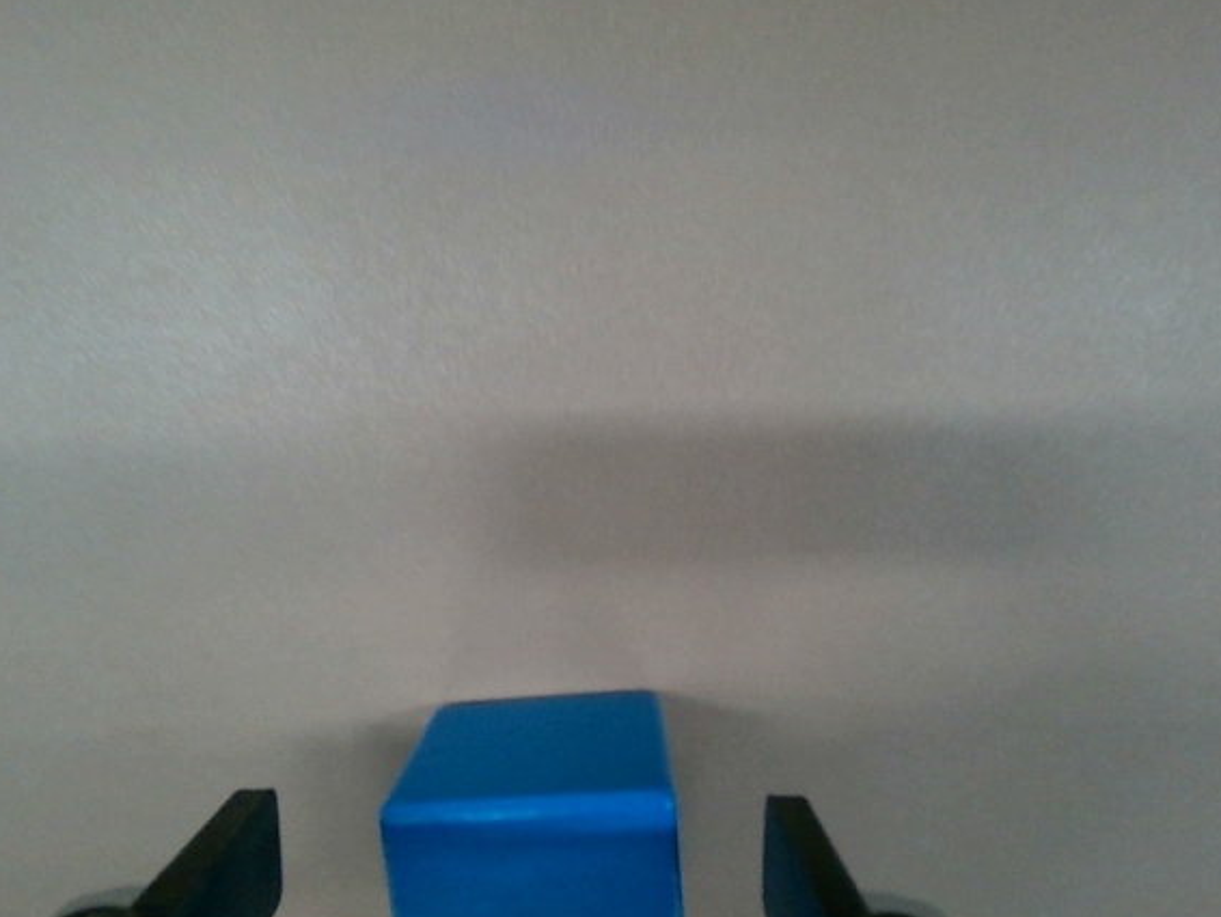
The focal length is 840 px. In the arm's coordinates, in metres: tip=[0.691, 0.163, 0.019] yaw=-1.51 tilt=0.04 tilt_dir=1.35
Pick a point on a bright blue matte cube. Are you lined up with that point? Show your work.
Bright blue matte cube: at (536, 857)
Spot straight below the gripper: (530, 816)
Offset right in the image: about 0.003 m
Offset up in the image: about 0.002 m
Image right, in the arm's axes = (cos(yaw), sin(yaw)) = (cos(-1.51), sin(-1.51)) = (0.061, -0.998)
Image up, in the arm's axes = (-sin(yaw), cos(yaw)) = (0.998, 0.061)
Move = offset right * image right + offset up * image up = 0.003 * (0.061, -0.998) + 0.002 * (0.998, 0.061) = (0.002, -0.003) m
New position = tip + move = (0.691, 0.163) + (0.002, -0.003) = (0.693, 0.160) m
Length of the move = sqrt(0.002^2 + (-0.003)^2) = 0.004 m
Lined up (within 0.02 m)? 0.004 < 0.02, so yes
